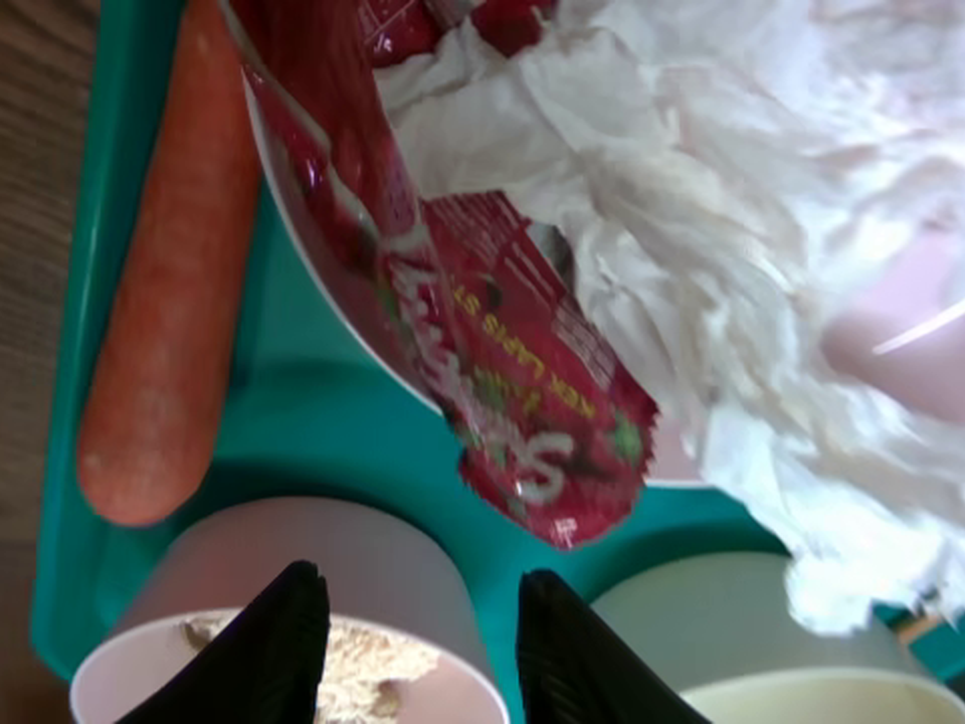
In the picture from the camera on the wrist, what's the up/down difference between the red snack wrapper and the gripper's direction line, in m? Answer in JSON. Count up as positive.

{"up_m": 0.019}

Must the jaws be moved left so they line up with the teal tray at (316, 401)? Answer in JSON.

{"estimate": true}

Please report the distance between the fingertips and the white bowl at (397, 592). Give it in m. Answer in JSON.

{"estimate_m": 0.071}

Is the red snack wrapper leftward or rightward of the gripper? Answer in JSON.

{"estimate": "right"}

Given the gripper's current pointing direction, how far ahead of the fingertips is the red snack wrapper, in m? Answer in JSON.

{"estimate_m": 0.026}

What's the camera's distance to the teal tray, in m? Answer in JSON.

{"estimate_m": 0.171}

